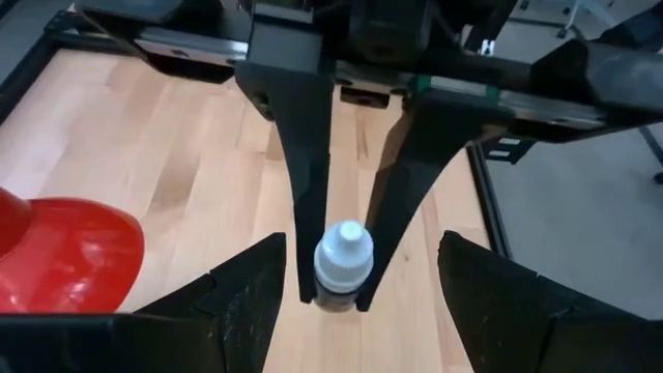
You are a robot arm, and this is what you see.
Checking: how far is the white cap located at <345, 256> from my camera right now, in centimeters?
9.3 cm
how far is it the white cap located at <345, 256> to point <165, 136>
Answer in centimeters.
50.9 cm
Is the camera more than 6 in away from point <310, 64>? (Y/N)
N
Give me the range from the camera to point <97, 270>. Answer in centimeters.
22.2 cm
